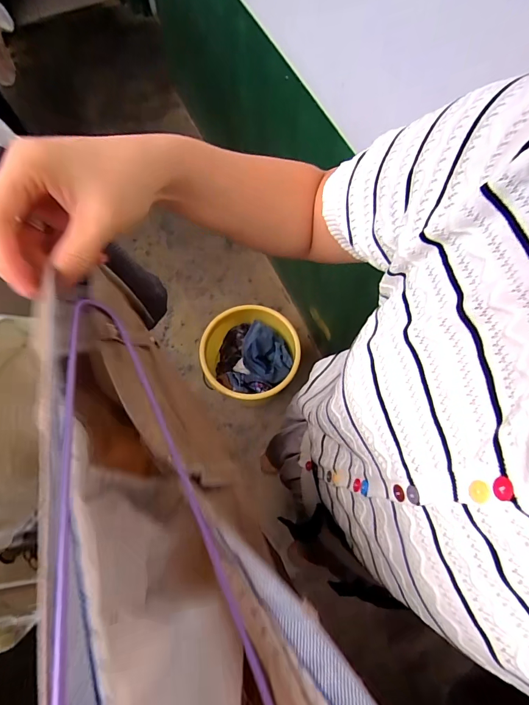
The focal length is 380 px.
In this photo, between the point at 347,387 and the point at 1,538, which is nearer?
the point at 347,387

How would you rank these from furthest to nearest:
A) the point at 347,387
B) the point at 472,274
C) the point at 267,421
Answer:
1. the point at 267,421
2. the point at 347,387
3. the point at 472,274

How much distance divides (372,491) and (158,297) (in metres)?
0.525

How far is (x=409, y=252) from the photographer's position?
258 mm

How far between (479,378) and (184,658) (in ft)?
0.746

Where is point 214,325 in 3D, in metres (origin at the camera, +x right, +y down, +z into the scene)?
(-0.179, -0.096, 1.339)

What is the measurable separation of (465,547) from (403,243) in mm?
198

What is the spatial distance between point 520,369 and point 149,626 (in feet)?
0.794

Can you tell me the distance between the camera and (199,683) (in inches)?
8.06

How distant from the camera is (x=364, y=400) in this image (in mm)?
292

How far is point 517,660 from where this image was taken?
20.9 cm

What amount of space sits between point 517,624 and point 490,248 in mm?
210

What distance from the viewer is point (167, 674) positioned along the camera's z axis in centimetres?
19.3

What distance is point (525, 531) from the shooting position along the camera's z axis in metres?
0.197

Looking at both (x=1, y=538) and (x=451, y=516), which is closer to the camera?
(x=451, y=516)

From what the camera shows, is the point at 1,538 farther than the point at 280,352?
No

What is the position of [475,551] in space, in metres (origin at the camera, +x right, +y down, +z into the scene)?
(0.125, 0.118, 0.225)

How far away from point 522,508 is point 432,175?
20.2 cm

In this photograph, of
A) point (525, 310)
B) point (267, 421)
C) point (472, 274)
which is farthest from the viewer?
point (267, 421)

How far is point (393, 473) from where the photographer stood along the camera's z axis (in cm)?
28.0

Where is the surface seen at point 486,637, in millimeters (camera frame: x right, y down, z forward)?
(133, 170, 226)

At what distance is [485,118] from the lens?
0.216 metres

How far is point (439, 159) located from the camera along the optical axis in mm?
238
